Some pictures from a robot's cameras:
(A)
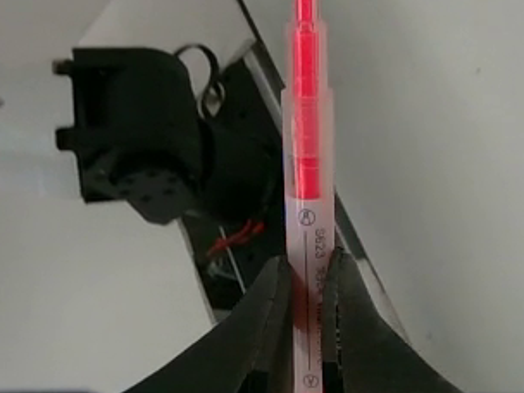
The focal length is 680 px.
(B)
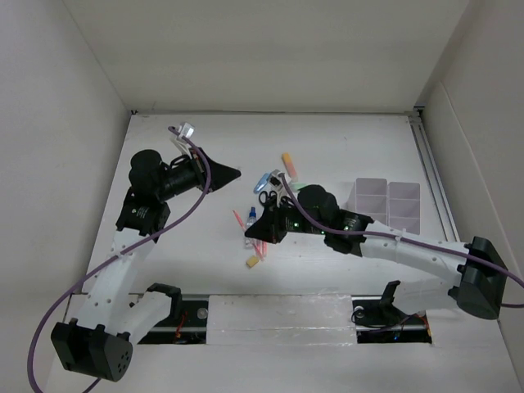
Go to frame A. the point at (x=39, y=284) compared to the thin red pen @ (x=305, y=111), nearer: The thin red pen @ (x=305, y=111).
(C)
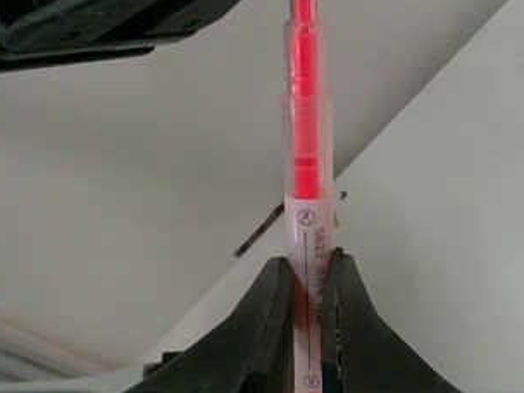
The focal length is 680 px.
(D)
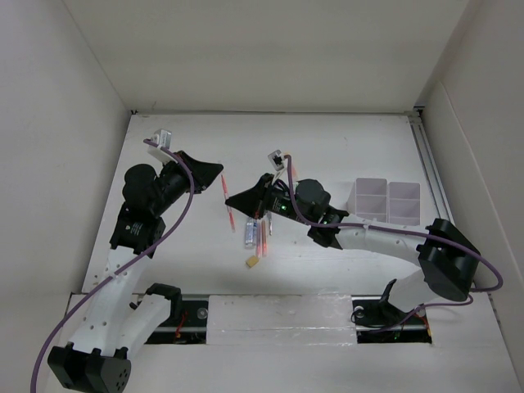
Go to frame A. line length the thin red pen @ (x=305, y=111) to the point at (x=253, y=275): 0.34 m.
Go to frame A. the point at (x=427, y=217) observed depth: 0.38 m.
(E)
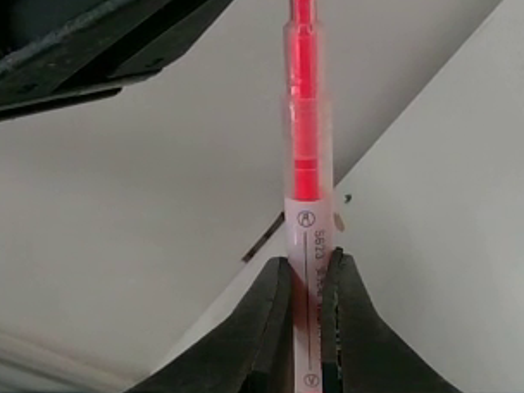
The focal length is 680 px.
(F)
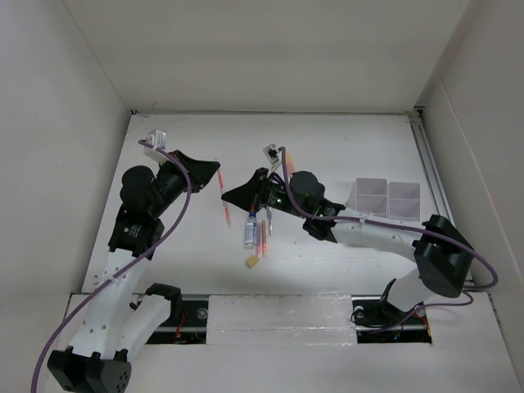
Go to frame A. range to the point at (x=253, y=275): 0.46 m.
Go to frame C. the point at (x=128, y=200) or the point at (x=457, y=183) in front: The point at (x=457, y=183).
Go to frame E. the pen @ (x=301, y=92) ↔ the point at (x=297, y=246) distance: 0.03 m.
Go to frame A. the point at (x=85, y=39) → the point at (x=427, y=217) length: 0.47 m.
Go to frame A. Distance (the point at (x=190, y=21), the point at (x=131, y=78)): 0.23 m.
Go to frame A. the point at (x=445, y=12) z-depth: 0.40 m.
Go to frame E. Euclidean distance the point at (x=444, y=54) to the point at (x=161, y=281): 0.38 m.
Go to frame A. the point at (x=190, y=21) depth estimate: 0.59 m.
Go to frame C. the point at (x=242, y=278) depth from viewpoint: 0.72 m.
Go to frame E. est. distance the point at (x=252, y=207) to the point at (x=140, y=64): 0.54 m.
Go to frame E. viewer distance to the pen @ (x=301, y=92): 0.12 m.
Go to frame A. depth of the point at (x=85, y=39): 0.72 m.
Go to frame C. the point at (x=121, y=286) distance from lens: 0.74 m.
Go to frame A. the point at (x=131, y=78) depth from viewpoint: 0.38 m.
